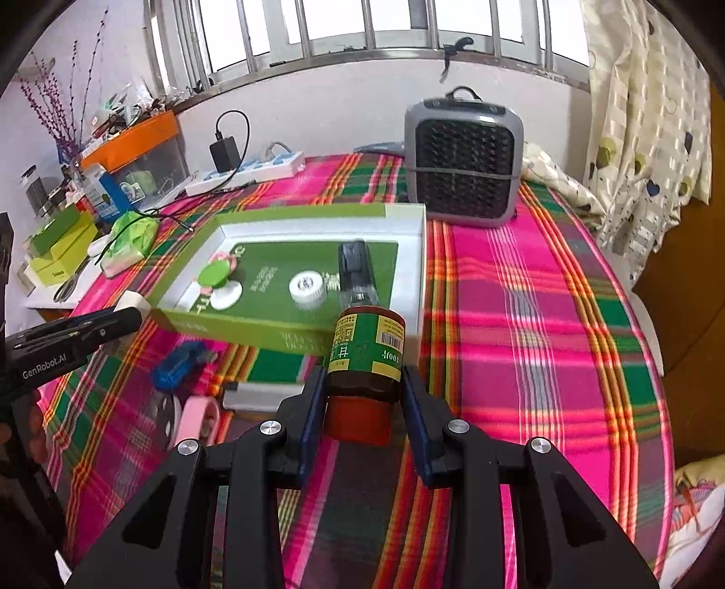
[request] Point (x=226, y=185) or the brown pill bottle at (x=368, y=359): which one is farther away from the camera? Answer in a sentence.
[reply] Out of point (x=226, y=185) and the brown pill bottle at (x=368, y=359), the one further from the camera is point (x=226, y=185).
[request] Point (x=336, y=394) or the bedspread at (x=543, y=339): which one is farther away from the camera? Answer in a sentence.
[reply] Out of point (x=336, y=394) and the bedspread at (x=543, y=339), the one further from the camera is the bedspread at (x=543, y=339).
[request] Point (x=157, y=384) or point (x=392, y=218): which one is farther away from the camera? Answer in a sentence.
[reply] Out of point (x=157, y=384) and point (x=392, y=218), the one further from the camera is point (x=392, y=218).
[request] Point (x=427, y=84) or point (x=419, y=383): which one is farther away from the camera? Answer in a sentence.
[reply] Out of point (x=427, y=84) and point (x=419, y=383), the one further from the camera is point (x=427, y=84).
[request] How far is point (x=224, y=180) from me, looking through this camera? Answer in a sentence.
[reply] Looking through the camera, point (x=224, y=180) is about 17.3 in away.
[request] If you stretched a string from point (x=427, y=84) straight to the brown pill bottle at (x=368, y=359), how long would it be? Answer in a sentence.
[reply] Going straight from point (x=427, y=84) to the brown pill bottle at (x=368, y=359) covers 24.1 in.
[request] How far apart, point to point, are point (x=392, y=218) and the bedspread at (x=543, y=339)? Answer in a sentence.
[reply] Taking depth into account, point (x=392, y=218) and the bedspread at (x=543, y=339) are 6.7 in apart.
